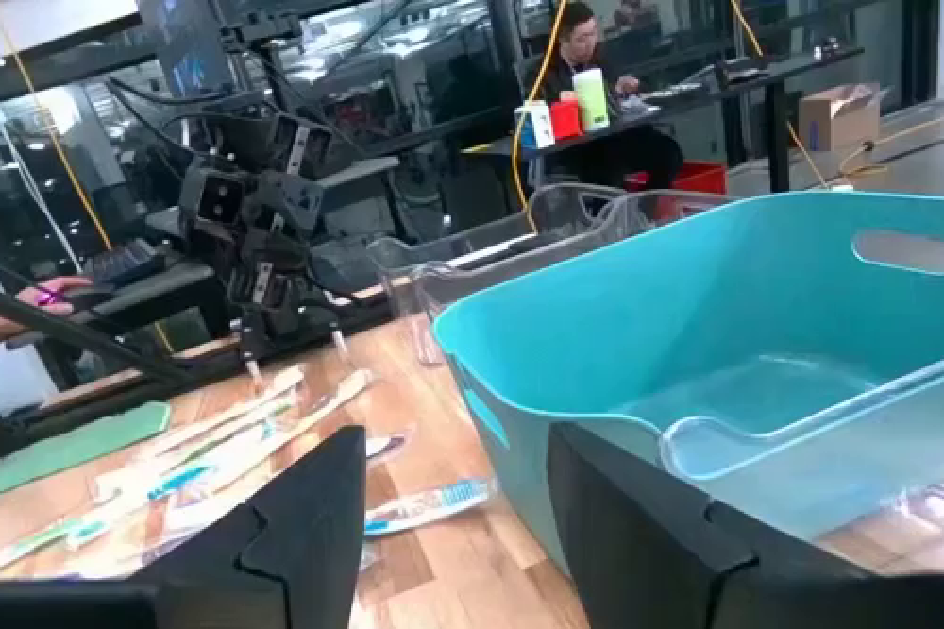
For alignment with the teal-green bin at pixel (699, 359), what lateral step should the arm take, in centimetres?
Estimate: 19.6 cm to the right.
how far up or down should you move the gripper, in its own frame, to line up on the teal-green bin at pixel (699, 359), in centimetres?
Move 11.1 cm down.
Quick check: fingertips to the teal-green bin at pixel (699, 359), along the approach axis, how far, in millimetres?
Estimated 306 mm.
